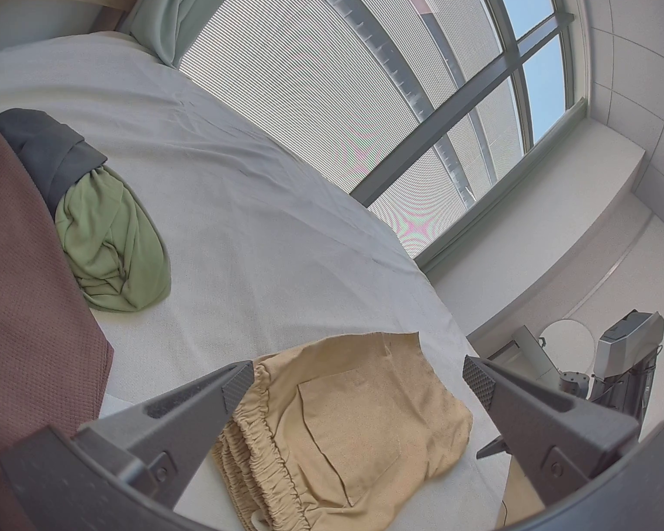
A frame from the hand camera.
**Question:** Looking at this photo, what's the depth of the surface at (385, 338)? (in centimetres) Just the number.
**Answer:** 39.7

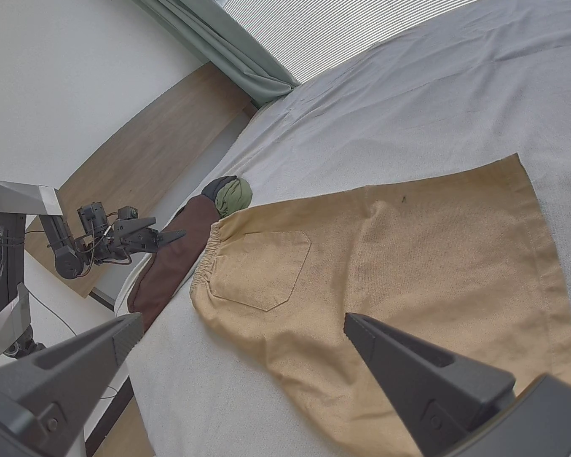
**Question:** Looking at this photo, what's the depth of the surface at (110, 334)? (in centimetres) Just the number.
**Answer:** 5.8

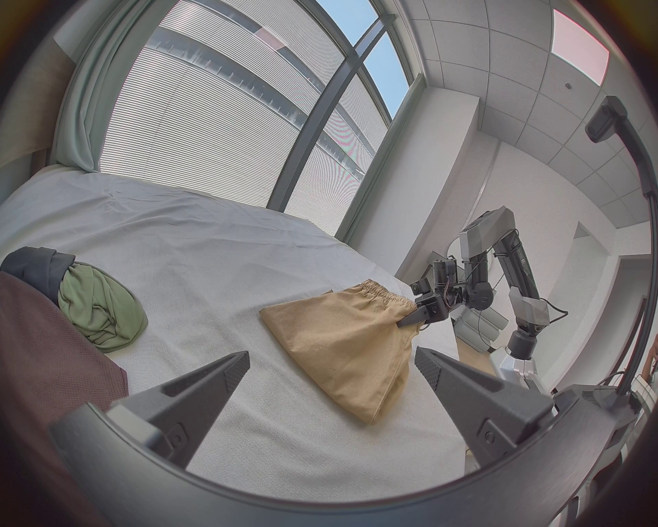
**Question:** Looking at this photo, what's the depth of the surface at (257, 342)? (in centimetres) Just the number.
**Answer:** 24.5

